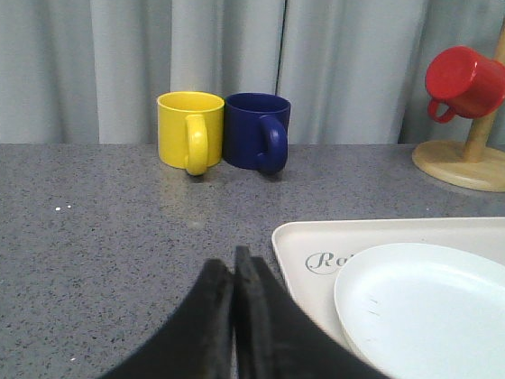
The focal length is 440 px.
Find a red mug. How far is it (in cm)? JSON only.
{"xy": [471, 82], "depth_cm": 49.9}
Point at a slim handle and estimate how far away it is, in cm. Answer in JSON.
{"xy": [270, 161], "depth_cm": 55.1}
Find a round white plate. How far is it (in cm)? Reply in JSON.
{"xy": [428, 312], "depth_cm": 35.9}
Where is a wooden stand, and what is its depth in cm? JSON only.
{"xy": [469, 165], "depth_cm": 60.5}
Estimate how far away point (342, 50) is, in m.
0.632
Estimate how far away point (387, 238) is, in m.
0.453
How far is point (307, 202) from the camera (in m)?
0.518
